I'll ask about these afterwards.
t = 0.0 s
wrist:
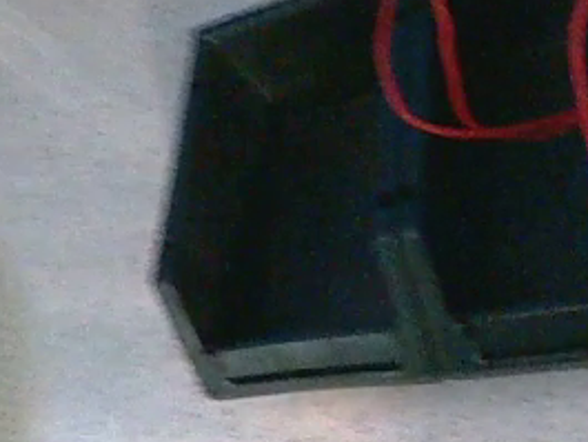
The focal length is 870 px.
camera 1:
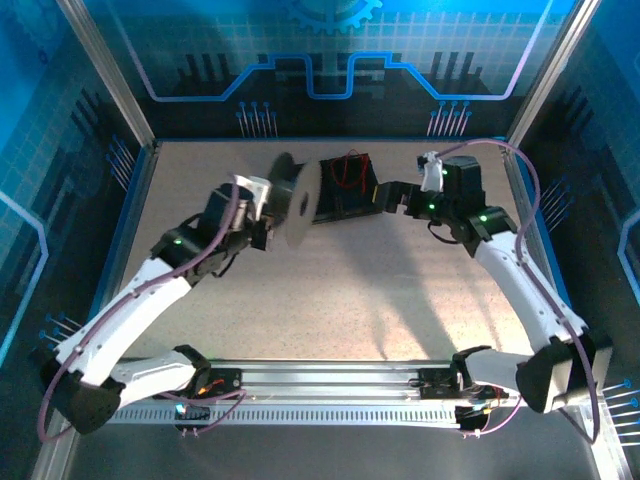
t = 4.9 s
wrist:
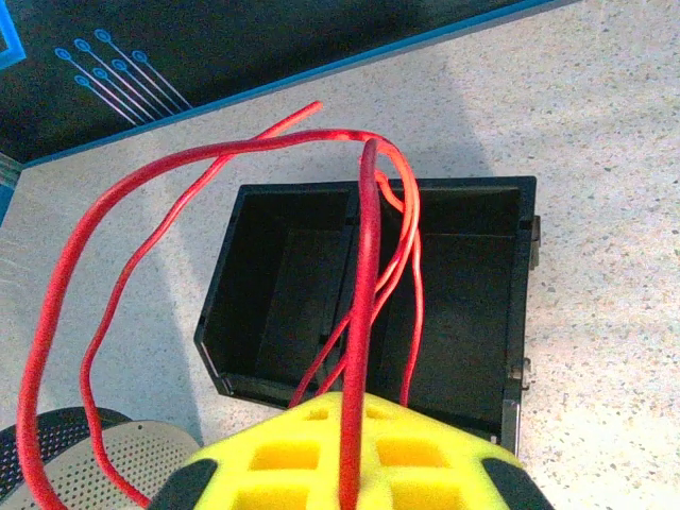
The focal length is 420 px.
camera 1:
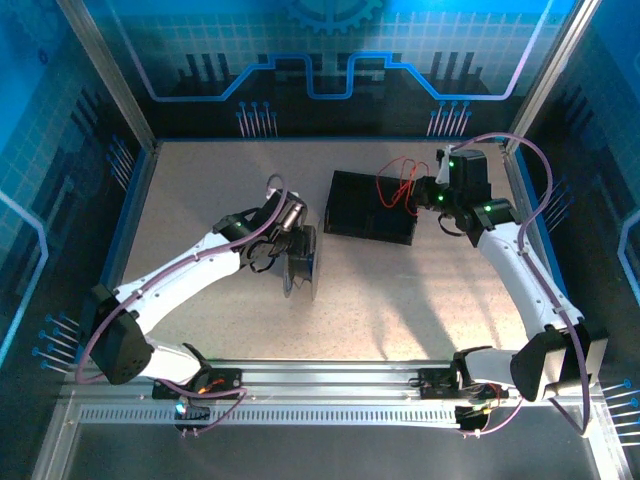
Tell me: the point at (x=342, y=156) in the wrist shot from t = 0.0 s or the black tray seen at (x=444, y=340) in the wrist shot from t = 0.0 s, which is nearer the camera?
The black tray seen at (x=444, y=340) in the wrist shot from t = 0.0 s.
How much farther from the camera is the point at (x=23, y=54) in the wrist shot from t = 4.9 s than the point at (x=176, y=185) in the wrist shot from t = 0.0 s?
12.1 centimeters.
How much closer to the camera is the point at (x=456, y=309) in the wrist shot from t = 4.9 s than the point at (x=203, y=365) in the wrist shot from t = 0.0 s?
6.6 centimeters.
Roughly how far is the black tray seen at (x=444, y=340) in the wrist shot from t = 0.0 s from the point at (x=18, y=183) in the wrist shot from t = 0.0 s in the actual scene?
39.4 centimeters.
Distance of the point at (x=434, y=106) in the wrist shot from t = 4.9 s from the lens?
41.3 centimeters.
